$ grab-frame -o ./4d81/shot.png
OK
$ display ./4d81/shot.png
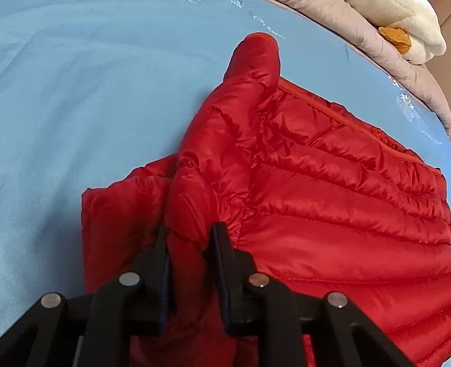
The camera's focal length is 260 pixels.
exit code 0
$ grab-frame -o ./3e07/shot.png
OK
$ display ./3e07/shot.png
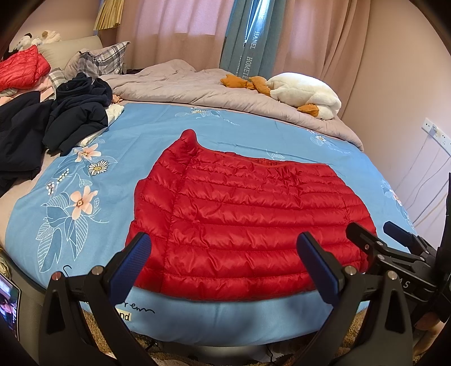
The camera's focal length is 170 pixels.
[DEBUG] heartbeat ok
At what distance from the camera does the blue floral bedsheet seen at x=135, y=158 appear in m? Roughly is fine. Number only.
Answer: 0.39
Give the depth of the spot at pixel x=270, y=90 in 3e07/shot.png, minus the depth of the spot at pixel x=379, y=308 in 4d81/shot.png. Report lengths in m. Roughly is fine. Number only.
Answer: 0.73
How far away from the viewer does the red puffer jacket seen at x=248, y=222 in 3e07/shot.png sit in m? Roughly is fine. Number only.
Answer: 0.21
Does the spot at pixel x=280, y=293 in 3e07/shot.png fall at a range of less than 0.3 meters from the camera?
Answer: yes
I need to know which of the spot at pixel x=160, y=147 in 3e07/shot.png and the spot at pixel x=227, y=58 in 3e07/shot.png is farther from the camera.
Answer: spot at pixel x=227, y=58 in 3e07/shot.png
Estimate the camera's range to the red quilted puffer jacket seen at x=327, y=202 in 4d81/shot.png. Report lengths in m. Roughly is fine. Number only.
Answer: 0.16
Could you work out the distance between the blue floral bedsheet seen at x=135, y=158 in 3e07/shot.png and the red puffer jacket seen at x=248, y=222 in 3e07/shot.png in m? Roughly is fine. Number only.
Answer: 0.34
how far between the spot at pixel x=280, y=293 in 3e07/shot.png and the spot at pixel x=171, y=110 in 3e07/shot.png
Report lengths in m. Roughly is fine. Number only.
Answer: 0.73
